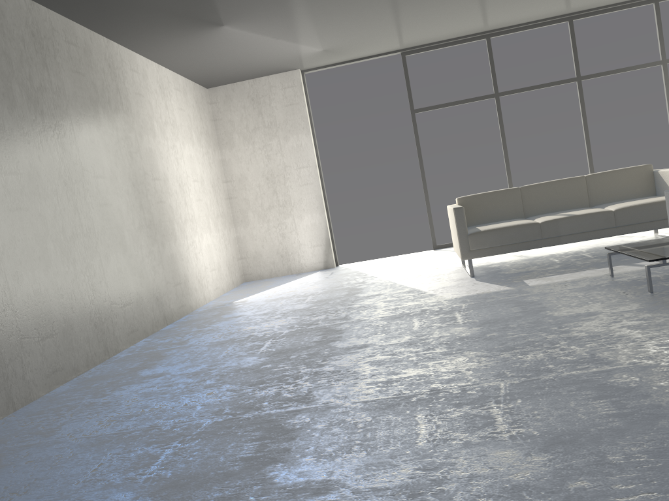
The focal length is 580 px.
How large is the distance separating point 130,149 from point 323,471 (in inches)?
155

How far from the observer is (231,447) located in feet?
6.87

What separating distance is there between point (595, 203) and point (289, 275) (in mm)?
3715

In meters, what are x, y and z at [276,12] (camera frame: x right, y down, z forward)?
(-0.50, -2.05, 4.98)

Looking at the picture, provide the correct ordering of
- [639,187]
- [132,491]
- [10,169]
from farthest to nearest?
[639,187] → [10,169] → [132,491]

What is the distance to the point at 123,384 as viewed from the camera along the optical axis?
10.8 ft

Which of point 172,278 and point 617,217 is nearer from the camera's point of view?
point 617,217

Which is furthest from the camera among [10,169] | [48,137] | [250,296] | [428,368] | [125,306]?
[250,296]

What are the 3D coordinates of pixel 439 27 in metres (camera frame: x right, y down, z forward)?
(1.15, -2.46, 6.36)

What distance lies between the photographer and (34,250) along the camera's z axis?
349 cm

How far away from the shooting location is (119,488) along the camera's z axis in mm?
1909

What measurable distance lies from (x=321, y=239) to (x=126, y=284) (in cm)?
318

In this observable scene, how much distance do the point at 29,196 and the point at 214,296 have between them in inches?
118

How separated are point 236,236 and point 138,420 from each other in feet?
16.2

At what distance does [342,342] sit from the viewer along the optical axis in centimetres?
337

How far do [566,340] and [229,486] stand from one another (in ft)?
5.44

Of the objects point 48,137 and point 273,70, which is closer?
point 48,137

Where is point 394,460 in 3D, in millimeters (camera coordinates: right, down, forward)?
(184, 639, 1763)

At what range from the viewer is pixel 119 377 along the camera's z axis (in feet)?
11.4

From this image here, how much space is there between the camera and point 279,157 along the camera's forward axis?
7.27m

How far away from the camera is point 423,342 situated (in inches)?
120

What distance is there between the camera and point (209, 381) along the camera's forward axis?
3.02 meters
